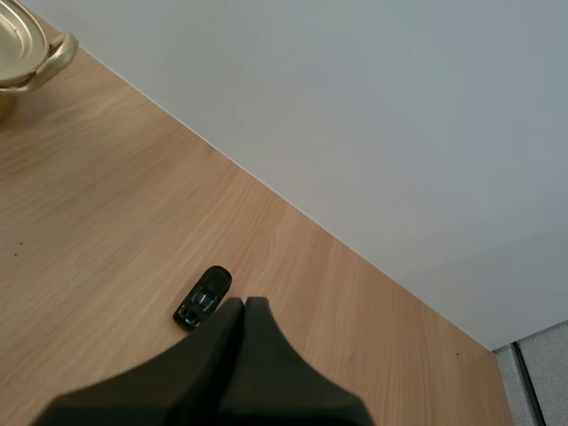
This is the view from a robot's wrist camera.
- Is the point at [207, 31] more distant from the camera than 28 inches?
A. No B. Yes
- A
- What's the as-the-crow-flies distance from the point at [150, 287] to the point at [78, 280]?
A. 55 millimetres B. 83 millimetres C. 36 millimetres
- A
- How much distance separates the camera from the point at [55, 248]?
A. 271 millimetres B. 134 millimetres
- A
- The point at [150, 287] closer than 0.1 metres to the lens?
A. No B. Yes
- A
